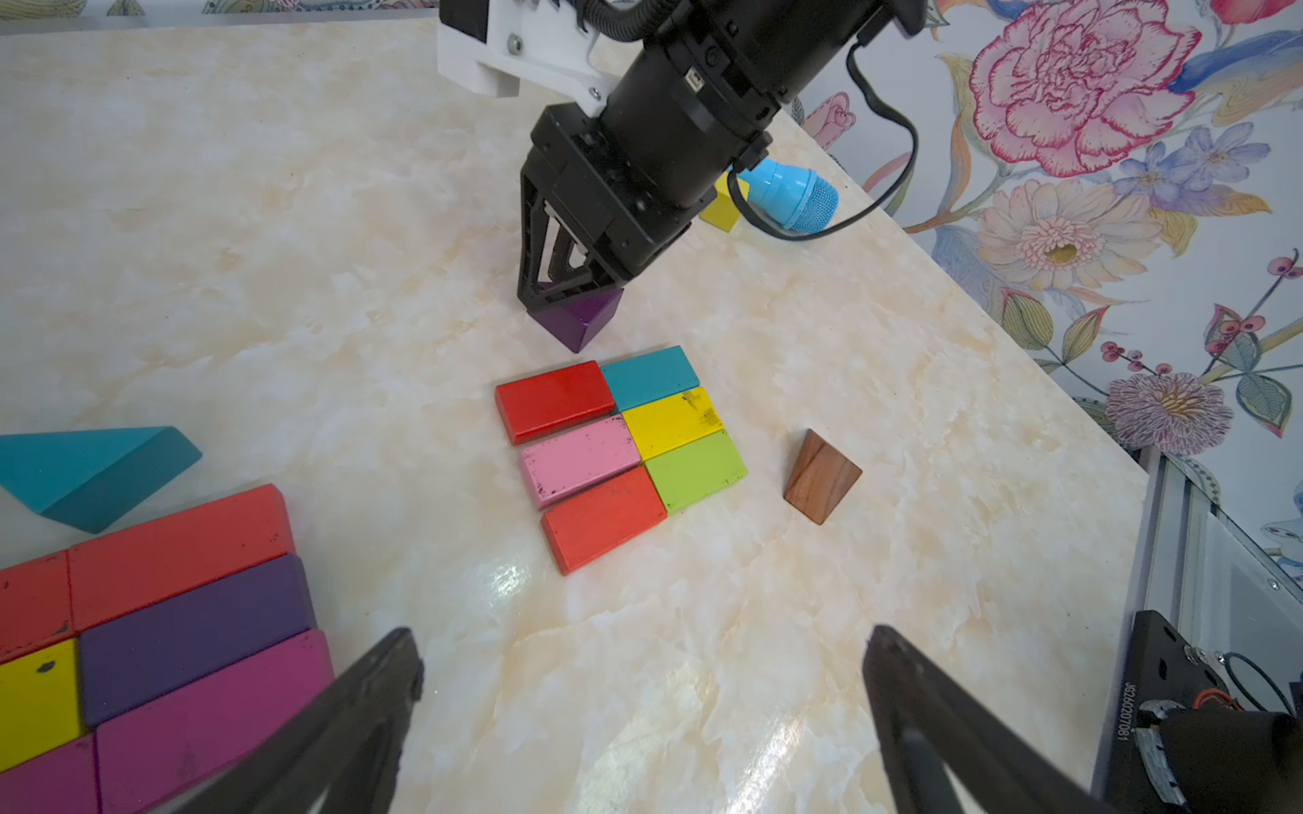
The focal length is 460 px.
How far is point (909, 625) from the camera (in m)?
0.278
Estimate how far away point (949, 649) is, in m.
0.279
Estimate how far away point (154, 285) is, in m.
0.225
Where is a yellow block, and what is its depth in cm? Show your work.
Pixel: (676, 419)
Endpoints: (664, 398), (682, 445)
Span in the image = √((682 - 664)² + (445 - 398)²) = 50 px
Real span ≈ 2.9 cm
Depth = focal length × real span / span in the image = 460 × 2.9 / 50 = 26.7 cm
